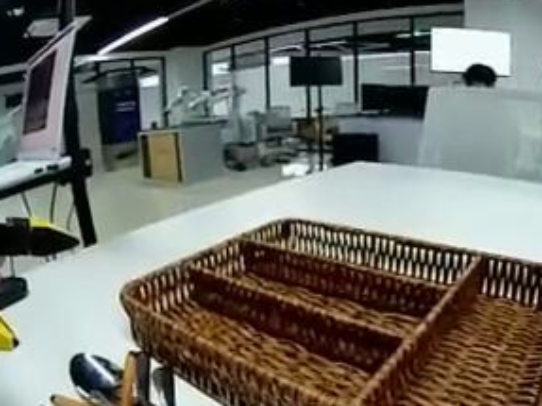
Is the spot at x=118, y=223 at less than 6400 mm from the camera? -> yes
Depth of the spot at x=50, y=140 from the viewer, in mm? -> Close to 649 mm.
distance camera the spot at x=516, y=146
(in mm) -> The camera is 957 mm from the spot at x=516, y=146.
What's the camera depth reading for the spot at x=225, y=165, in mm? -> It's 5442 mm away.
